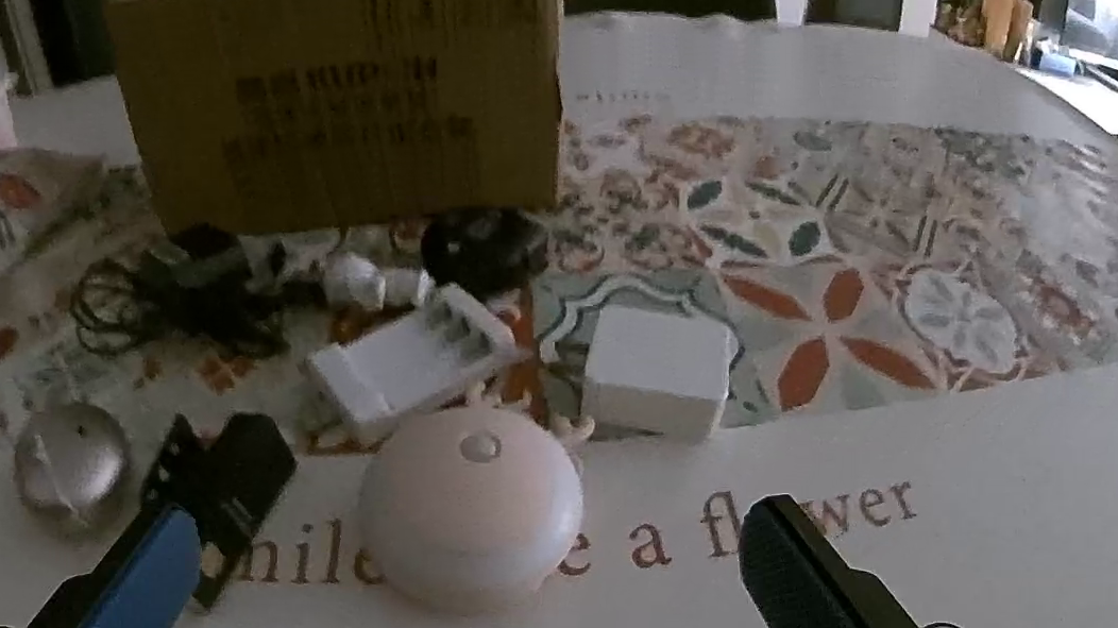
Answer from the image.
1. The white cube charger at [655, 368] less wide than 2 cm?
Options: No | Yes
No
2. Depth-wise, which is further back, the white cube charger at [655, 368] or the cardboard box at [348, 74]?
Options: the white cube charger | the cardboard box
the cardboard box
